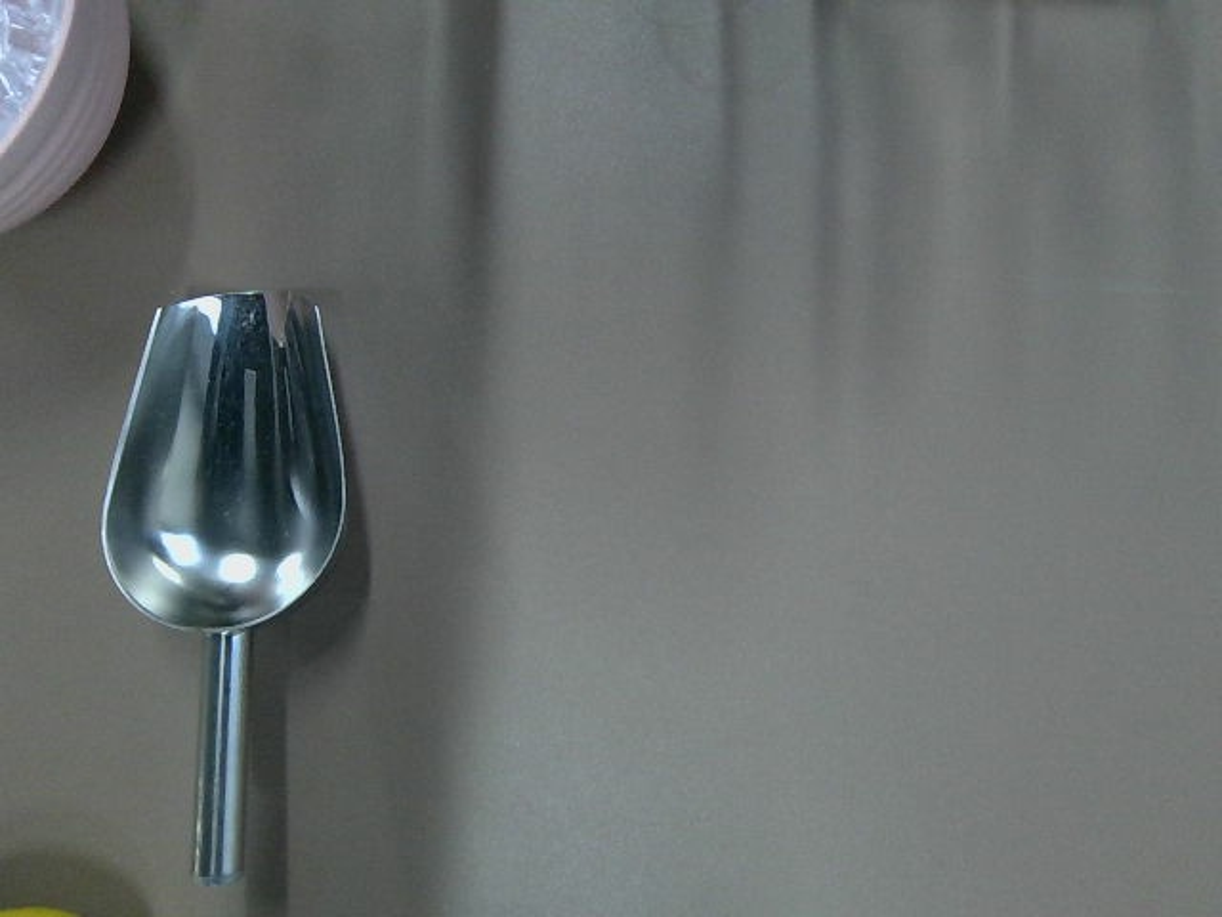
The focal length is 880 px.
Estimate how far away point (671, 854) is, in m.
0.388
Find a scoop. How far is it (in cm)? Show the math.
Position in the image: (222, 514)
Endpoints: (103, 549), (295, 601)
Size in the image = √((295 - 103)² + (601 - 549)²) = 199 px
Actual size ≈ 7.9 cm
Depth = focal length × actual size / size in the image = 880 × 7.9 / 199 = 34.9 cm
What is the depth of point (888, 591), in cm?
39.0
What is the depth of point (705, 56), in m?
0.397
